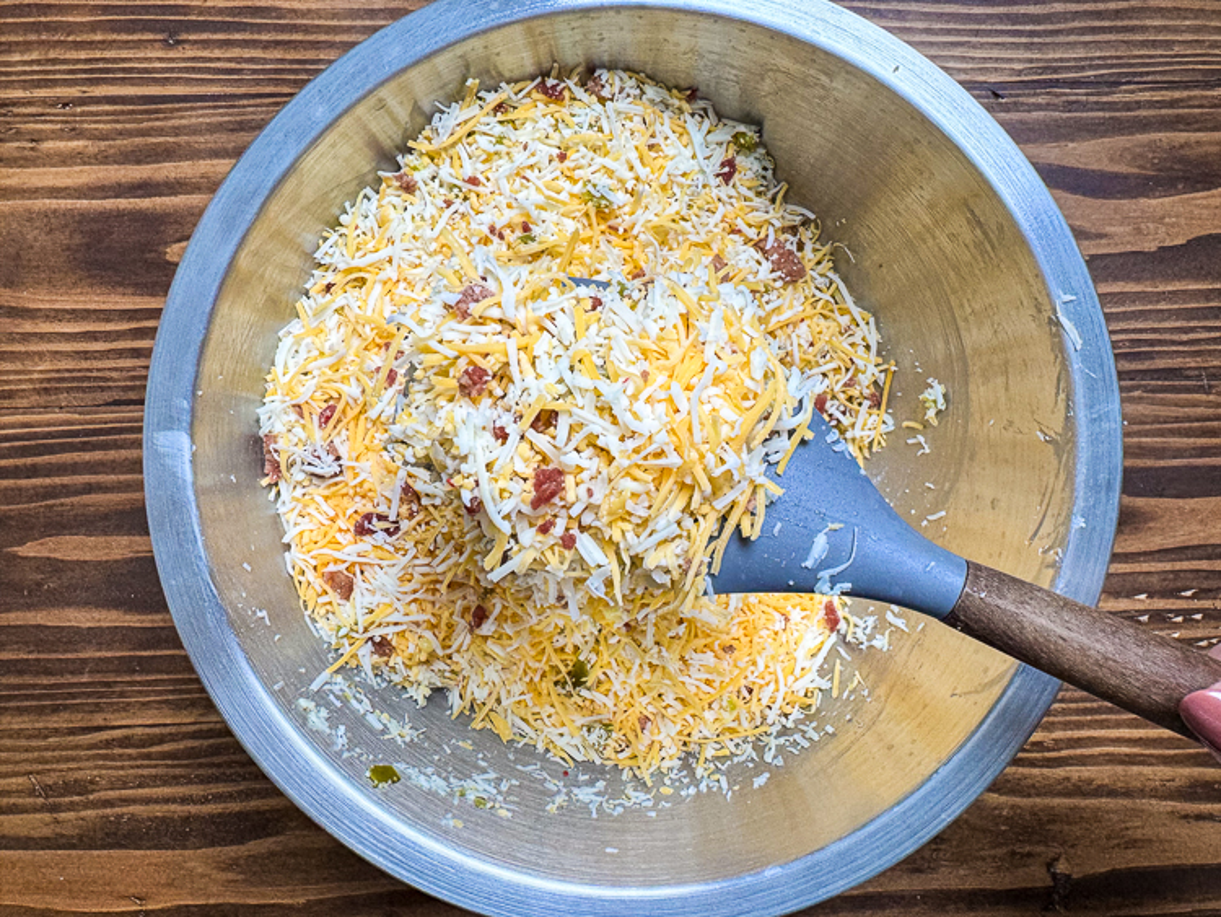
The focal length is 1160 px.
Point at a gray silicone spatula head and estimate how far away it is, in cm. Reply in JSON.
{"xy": [839, 539], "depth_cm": 29.1}
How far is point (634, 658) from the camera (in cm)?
32.2
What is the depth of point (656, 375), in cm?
26.8
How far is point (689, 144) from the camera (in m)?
0.326
